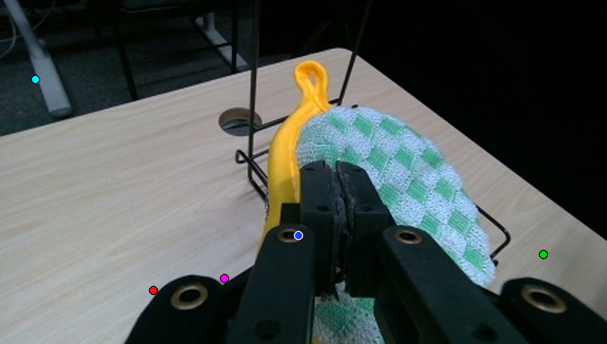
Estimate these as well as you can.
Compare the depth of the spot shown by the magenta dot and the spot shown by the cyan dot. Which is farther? spot shown by the cyan dot
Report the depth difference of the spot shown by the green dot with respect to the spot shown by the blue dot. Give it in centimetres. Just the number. 23.8
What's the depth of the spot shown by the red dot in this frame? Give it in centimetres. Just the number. 23.2
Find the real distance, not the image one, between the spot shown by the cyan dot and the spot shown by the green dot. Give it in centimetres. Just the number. 168.1
